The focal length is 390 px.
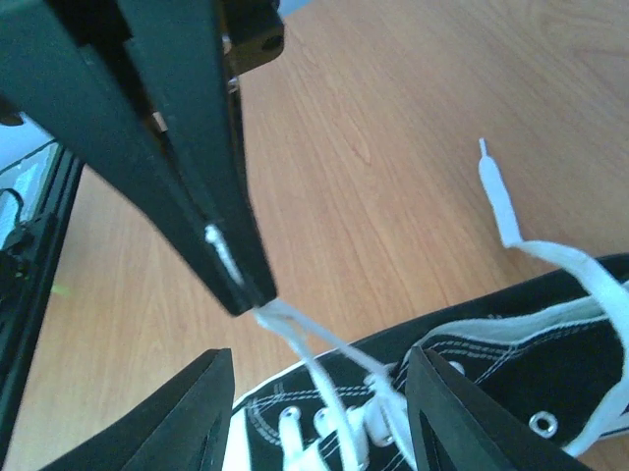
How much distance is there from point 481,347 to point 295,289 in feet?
0.452

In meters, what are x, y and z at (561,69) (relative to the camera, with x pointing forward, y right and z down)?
(0.268, 0.174, -0.117)

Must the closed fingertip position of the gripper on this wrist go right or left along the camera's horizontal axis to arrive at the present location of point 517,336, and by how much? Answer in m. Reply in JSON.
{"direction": "right", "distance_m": 0.076}

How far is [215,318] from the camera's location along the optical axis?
0.270 meters

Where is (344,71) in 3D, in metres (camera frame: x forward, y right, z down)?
(0.375, 0.029, -0.160)

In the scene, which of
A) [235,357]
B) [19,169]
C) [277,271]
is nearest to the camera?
[235,357]

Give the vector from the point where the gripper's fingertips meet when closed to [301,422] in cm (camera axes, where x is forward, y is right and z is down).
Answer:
(7.6, -0.7, 5.0)

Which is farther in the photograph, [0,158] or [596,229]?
[0,158]

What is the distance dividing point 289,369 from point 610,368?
13.7 cm

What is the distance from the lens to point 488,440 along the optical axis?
0.054m

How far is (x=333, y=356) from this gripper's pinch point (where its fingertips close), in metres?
0.100

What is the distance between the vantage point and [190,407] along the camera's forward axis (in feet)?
0.221

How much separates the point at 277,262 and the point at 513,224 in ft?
0.504

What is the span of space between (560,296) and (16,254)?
0.510 metres

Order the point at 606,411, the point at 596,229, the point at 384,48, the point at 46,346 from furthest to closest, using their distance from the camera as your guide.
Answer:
1. the point at 384,48
2. the point at 46,346
3. the point at 596,229
4. the point at 606,411

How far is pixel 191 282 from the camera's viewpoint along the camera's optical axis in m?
0.300

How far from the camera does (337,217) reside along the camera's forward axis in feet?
0.908

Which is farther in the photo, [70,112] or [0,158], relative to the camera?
[0,158]

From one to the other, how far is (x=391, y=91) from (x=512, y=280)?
0.648ft

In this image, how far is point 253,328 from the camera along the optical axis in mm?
253

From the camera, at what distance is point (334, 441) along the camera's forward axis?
5.91 inches

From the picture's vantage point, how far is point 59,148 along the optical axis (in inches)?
22.34

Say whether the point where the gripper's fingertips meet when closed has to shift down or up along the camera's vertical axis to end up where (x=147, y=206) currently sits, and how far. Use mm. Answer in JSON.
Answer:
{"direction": "up", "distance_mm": 40}

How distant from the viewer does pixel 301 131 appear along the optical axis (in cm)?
34.9

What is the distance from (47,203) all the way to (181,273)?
298 millimetres

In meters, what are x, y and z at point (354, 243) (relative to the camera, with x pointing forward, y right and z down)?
(0.258, 0.026, 0.006)

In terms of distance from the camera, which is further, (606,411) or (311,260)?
(311,260)
